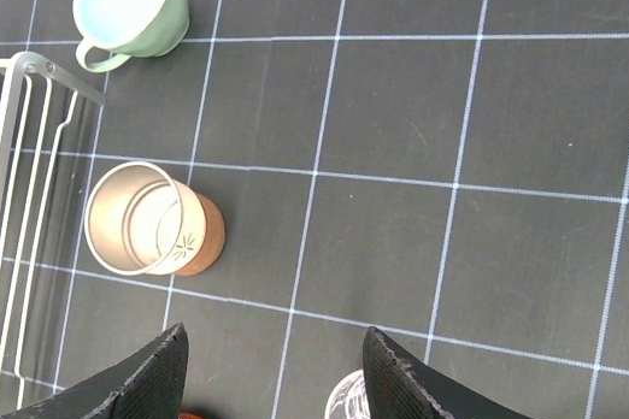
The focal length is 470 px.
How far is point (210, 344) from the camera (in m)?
0.388
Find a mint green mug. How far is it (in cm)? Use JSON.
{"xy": [142, 24], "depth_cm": 35.2}
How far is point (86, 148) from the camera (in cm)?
43.8
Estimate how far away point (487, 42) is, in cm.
33.2
